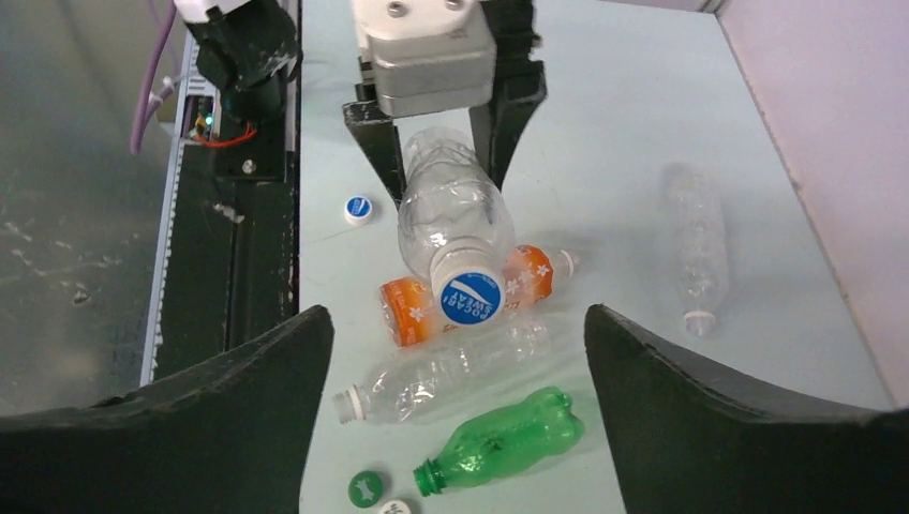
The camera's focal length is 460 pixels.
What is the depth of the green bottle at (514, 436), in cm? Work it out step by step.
Physical span ≈ 15.2 cm
Endpoints: (416, 479), (570, 413)
Span in pixels = √((570 − 416)² + (479 − 413)²) = 168 px
Distance from the camera = focal length × physical span / span in pixels = 460 × 15.2 / 168 = 41.6 cm
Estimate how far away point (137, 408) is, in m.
0.070
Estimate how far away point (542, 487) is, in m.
0.447
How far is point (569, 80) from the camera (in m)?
0.674
